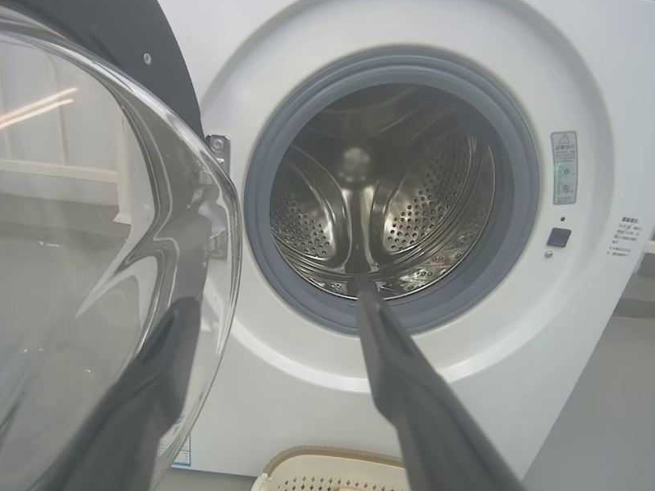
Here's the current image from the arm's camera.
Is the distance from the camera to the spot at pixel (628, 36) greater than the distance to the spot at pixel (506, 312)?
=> no
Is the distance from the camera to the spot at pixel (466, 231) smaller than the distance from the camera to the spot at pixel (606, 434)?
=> yes
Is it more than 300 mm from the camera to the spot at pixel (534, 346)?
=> yes
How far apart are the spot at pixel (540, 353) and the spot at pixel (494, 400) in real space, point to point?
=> 89 mm
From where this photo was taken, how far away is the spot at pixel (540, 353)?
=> 520 mm
